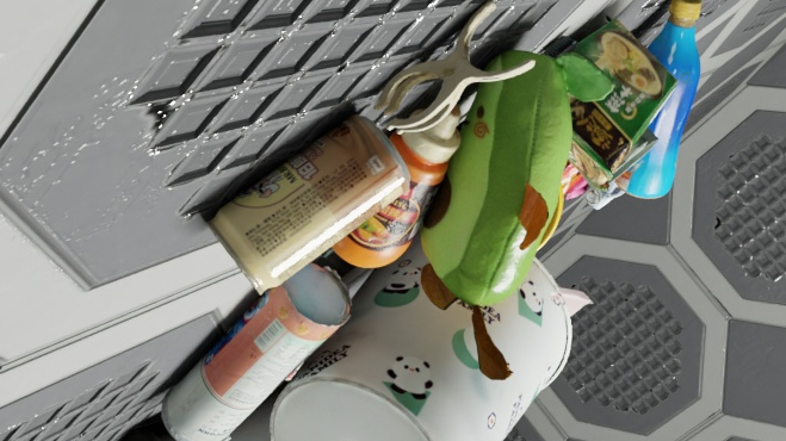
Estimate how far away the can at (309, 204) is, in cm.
66.9
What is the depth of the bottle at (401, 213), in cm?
79.8
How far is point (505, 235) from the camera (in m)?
0.78
